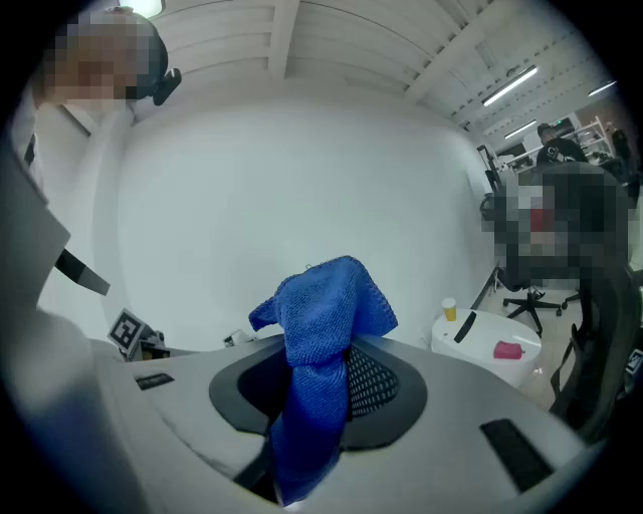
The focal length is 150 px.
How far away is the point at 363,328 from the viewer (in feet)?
0.35

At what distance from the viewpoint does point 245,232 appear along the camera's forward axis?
84.9 centimetres

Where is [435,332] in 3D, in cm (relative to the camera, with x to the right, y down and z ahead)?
(88.3, 58.5, 94.3)

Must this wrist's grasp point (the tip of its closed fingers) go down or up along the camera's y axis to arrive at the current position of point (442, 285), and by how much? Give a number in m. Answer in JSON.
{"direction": "down", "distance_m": 0.249}

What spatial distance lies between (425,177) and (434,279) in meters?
1.17

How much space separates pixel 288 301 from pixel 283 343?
0.085 ft

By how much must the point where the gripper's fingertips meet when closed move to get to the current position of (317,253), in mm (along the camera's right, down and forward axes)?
(-13, -76, 868)

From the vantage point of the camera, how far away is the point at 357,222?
3.577ft

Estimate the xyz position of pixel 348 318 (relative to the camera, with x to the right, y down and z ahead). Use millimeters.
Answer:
(16, 36, 84)

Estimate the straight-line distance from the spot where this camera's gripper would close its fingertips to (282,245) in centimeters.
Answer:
84.4

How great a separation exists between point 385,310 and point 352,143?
60.87 inches

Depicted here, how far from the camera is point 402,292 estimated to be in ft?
3.81

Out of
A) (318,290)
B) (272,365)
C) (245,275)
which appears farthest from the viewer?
(245,275)

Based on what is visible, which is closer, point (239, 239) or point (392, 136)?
point (239, 239)

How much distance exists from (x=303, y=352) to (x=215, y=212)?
1020 mm

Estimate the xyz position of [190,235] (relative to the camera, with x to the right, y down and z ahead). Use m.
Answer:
(-0.780, -0.130, 0.742)

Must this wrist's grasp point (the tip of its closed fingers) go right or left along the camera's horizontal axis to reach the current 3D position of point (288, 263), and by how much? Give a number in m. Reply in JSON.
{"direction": "left", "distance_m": 0.189}

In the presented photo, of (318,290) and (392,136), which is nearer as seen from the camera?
(318,290)

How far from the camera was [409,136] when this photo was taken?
4.960 feet

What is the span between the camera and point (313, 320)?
0.08 metres

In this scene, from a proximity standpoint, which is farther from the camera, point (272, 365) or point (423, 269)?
point (423, 269)

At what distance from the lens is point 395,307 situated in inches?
44.24

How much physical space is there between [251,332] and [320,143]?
4.827ft

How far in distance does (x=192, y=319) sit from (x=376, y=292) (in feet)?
3.39

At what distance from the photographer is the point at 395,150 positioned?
1.36 metres

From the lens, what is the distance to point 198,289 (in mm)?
726

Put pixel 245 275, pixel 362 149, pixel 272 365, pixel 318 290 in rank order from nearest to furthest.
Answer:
pixel 272 365 → pixel 318 290 → pixel 245 275 → pixel 362 149
